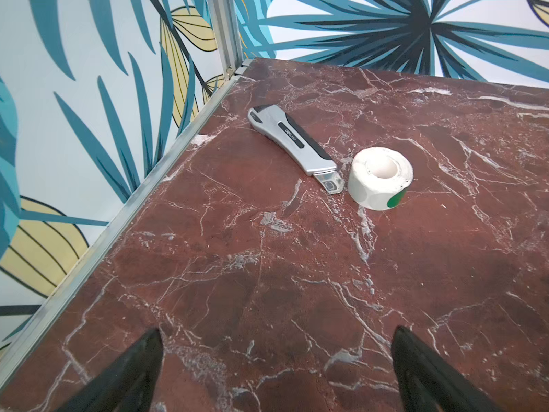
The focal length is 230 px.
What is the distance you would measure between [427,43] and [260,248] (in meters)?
0.374

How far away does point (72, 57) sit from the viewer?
0.732 ft

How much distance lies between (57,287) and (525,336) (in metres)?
0.423

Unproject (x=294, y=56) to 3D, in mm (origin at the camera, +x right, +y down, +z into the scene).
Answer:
(36, -252, 415)

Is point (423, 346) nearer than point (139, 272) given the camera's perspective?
Yes

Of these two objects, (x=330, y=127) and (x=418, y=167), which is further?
(x=330, y=127)

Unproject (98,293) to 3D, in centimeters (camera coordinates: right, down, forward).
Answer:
(-15.1, 7.0, 19.9)

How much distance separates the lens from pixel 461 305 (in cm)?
17.3

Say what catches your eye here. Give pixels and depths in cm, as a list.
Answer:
- white tape roll (380, 177): 22.3 cm
- grey utility knife (294, 143): 26.0 cm

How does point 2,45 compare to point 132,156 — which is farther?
point 132,156

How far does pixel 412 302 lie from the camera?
0.177 m

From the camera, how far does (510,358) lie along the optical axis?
0.154 metres

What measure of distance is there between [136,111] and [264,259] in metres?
0.251

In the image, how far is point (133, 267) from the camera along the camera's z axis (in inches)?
8.25

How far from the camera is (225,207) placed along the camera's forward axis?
23.8 centimetres

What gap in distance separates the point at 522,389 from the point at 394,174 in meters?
0.158

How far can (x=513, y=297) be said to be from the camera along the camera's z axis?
17.3cm

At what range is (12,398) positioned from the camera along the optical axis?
0.535 ft
